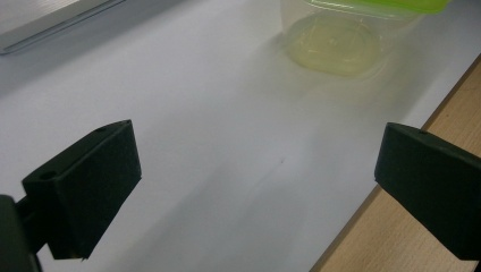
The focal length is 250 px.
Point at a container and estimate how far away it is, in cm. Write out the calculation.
Pixel: (343, 33)
Endpoints: (284, 37), (402, 37)
Size in pixels = 402 - 284 = 118 px
Real size: about 9.4 cm
Distance from the camera = focal length * real size / size in pixels = 250 * 9.4 / 118 = 19.9 cm
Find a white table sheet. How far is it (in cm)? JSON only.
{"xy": [259, 128], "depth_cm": 15.1}
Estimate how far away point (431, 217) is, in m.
0.069
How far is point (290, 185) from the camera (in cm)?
13.2
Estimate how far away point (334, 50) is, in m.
0.187
